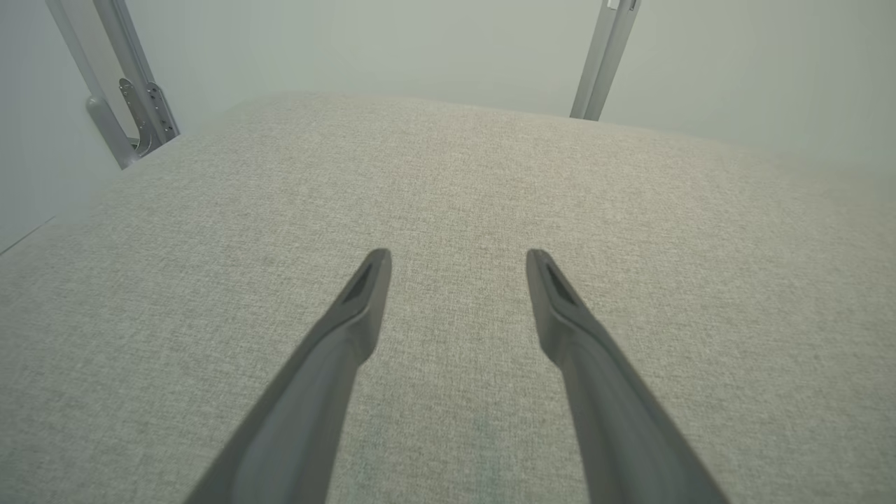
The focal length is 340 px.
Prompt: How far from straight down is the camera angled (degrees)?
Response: 42°

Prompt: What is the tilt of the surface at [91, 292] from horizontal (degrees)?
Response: 0°

